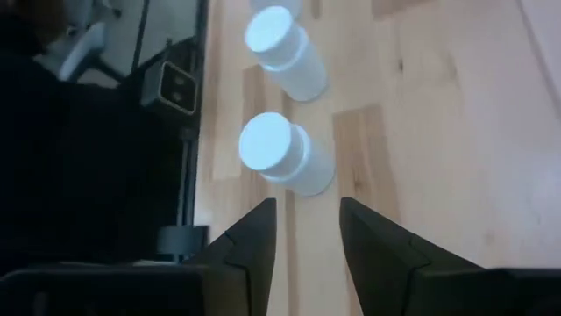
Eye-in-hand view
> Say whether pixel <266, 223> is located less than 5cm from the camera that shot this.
No
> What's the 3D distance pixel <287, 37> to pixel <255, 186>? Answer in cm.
I get 12.1cm.
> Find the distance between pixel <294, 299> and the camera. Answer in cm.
20.0cm or so.
